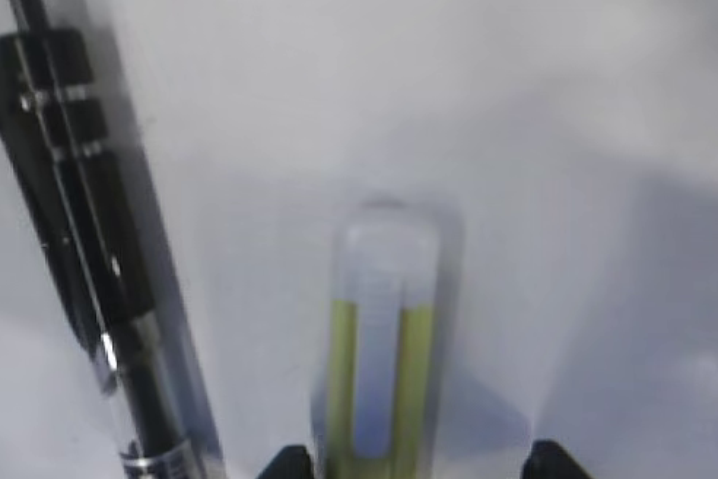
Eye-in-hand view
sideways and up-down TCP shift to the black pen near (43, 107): 51 millimetres left; 58 millimetres up
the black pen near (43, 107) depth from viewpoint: 100 millimetres
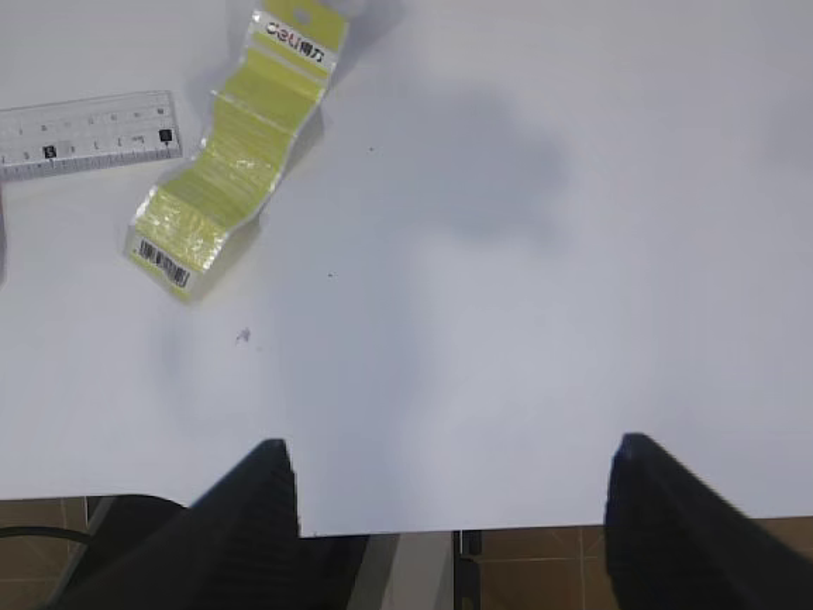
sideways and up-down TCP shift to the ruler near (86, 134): 156 millimetres left; 17 millimetres up
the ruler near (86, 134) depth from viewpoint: 311 millimetres
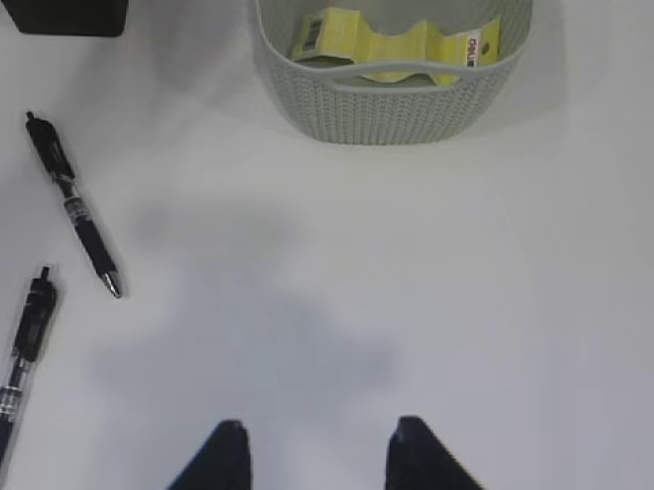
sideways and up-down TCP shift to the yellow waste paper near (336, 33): 22 millimetres right; 50 millimetres up
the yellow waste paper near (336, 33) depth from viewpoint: 440 millimetres
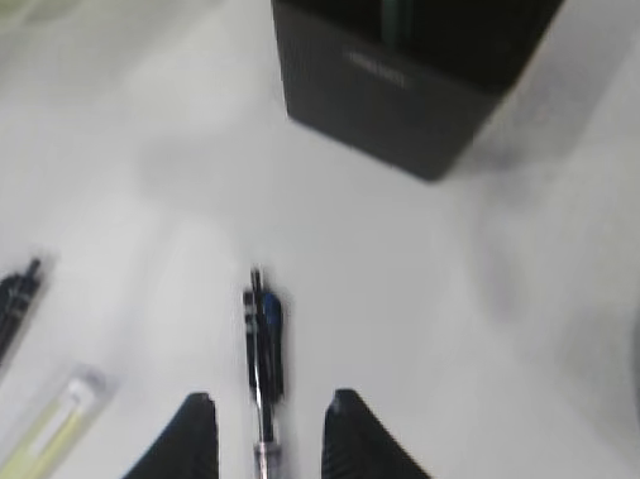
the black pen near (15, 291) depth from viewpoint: 264 millimetres
